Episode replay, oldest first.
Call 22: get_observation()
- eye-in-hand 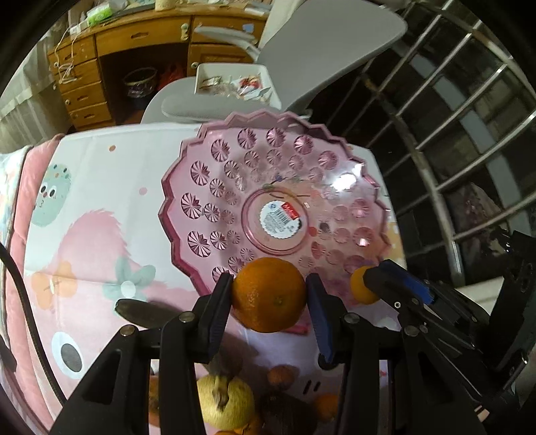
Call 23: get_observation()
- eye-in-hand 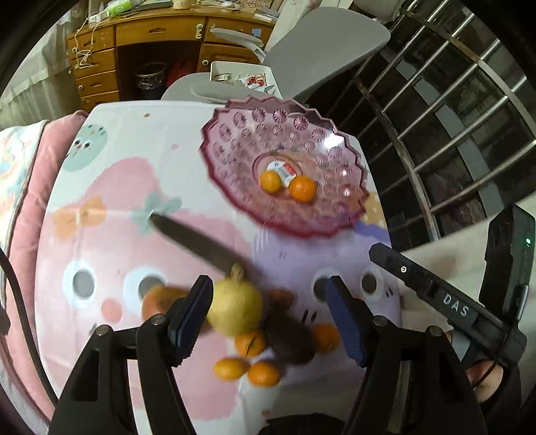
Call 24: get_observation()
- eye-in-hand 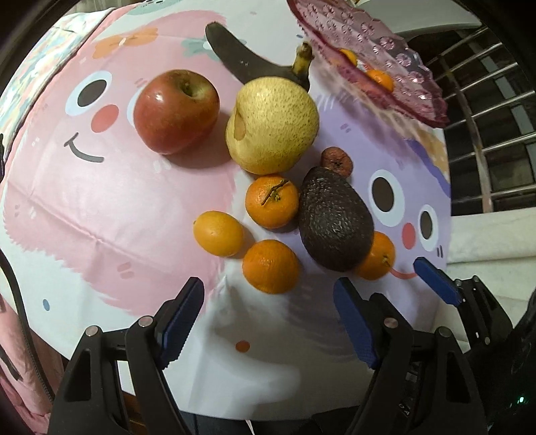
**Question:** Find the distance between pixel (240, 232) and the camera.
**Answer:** roughly 14.2 centimeters

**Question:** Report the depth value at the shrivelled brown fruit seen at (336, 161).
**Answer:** roughly 16.5 centimeters

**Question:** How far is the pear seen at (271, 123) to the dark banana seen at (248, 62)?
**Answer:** roughly 10.8 centimeters

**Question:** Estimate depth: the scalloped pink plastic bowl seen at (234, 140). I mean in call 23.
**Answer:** roughly 31.5 centimeters

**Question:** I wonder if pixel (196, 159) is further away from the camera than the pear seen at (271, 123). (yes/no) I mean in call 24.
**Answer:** yes

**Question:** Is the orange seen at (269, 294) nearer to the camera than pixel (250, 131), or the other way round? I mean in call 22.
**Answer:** the orange seen at (269, 294)

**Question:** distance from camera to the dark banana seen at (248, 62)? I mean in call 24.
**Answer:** roughly 14.9 centimeters

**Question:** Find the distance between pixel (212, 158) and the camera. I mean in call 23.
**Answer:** roughly 25.2 centimeters

